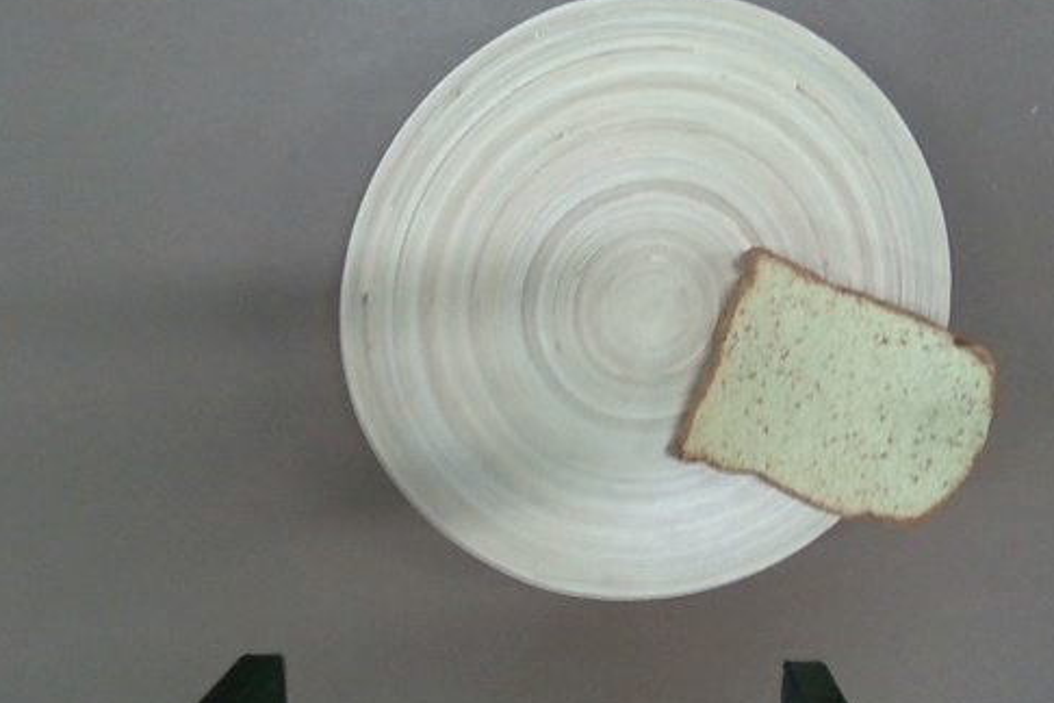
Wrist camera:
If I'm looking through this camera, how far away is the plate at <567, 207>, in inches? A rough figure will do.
Depth: 16 in.

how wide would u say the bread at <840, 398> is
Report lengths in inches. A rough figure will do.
About 6 in, judging by the image.

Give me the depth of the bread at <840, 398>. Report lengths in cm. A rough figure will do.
It's about 42 cm away.

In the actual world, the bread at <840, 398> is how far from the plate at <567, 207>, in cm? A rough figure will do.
Close to 16 cm.

